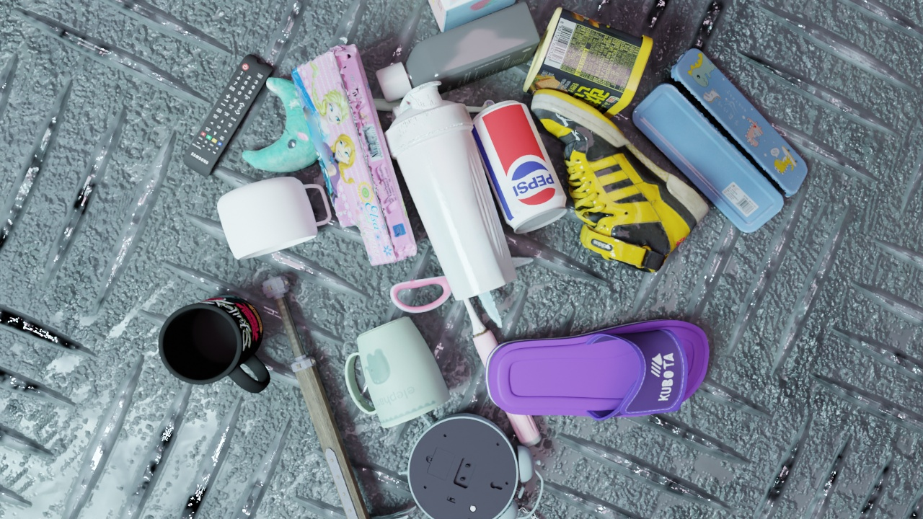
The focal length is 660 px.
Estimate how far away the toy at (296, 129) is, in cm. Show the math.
Edge pixels: (279, 77), (279, 173)
True size across the line of sight ≈ 10.7 cm
Size in the image = 173 − 77 = 96 px
Distance = focal length × true size / size in the image = 660 × 10.7 / 96 = 73.6 cm
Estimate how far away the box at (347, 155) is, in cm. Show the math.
Edge pixels: (321, 54), (387, 263)
True size across the line of sight ≈ 23.3 cm
Size in the image = √((387 − 321)² + (263 − 54)²) = 219 px
Distance = focal length × true size / size in the image = 660 × 23.3 / 219 = 70.2 cm
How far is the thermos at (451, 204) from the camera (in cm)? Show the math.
Edge pixels: (415, 87), (482, 292)
True size across the line of sight ≈ 23.1 cm
Size in the image = √((482 − 415)² + (292 − 87)²) = 216 px
Distance = focal length × true size / size in the image = 660 × 23.1 / 216 = 70.6 cm
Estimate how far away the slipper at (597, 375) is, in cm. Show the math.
Edge pixels: (487, 386), (709, 355)
True size across the line of sight ≈ 24.9 cm
Size in the image = √((709 − 487)² + (386 − 355)²) = 224 px
Distance = focal length × true size / size in the image = 660 × 24.9 / 224 = 73.4 cm
